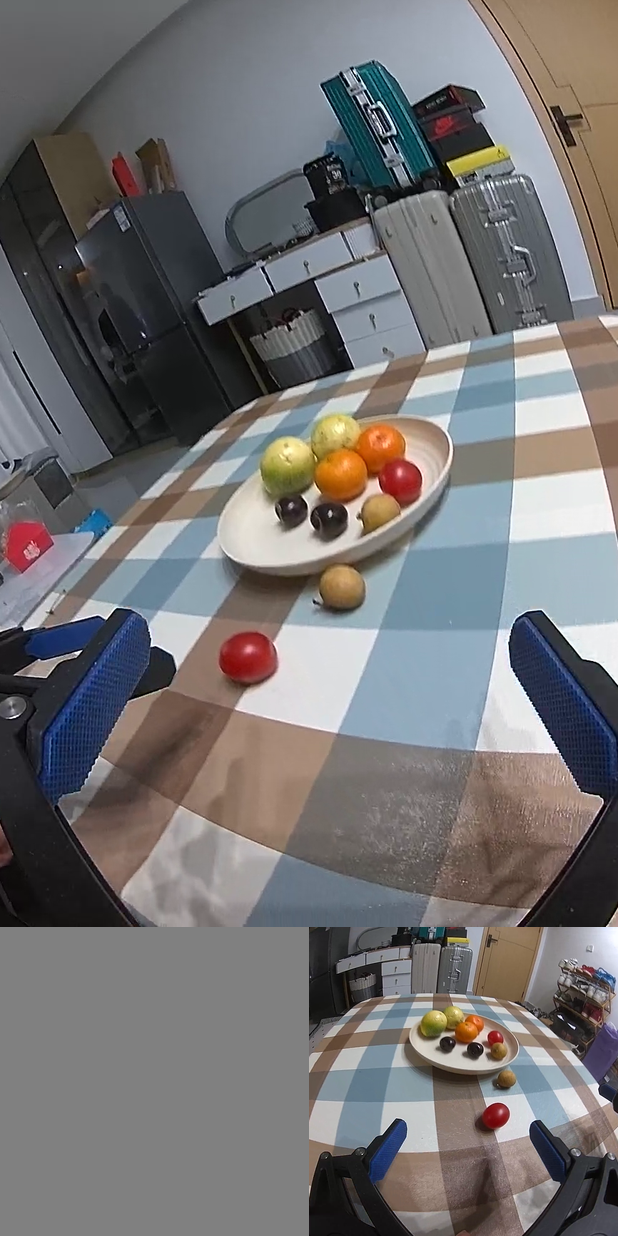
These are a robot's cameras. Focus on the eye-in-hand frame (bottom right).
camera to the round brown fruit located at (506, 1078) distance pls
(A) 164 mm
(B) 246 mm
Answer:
(B)
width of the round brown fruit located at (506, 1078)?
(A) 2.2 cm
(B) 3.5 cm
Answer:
(B)
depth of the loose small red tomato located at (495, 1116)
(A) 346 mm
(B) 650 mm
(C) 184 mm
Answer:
(C)
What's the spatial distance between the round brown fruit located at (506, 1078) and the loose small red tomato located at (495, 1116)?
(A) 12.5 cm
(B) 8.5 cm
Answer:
(B)
